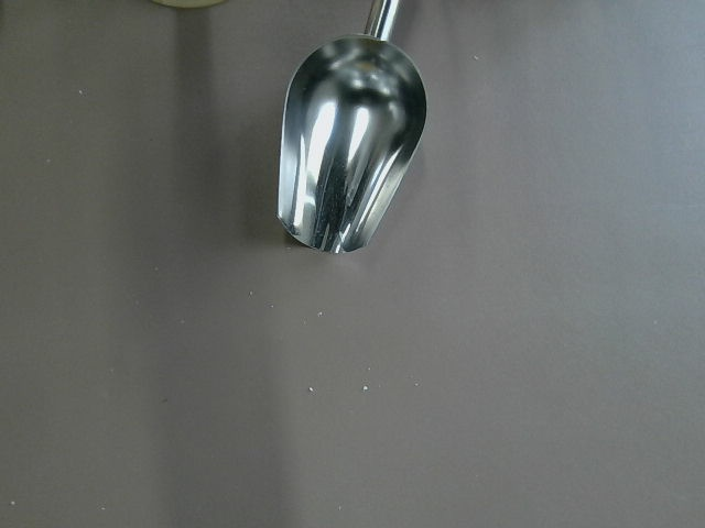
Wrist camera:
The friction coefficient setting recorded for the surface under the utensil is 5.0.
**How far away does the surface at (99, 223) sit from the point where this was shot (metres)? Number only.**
0.379

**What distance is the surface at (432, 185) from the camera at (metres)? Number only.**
0.385

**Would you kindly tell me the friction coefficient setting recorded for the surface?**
The recorded friction coefficient setting for the surface is 5.0.

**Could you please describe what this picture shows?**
A shiny metal scoop lies on a plain grayish-brown surface scattered with a few tiny pale crumbs, with the edge of a yellowish object just visible at the top.

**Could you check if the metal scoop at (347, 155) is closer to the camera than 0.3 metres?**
no

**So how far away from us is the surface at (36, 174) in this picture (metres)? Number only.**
0.381

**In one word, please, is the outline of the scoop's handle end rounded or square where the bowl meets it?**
Rounded

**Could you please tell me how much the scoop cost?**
Can't tell from the photo.

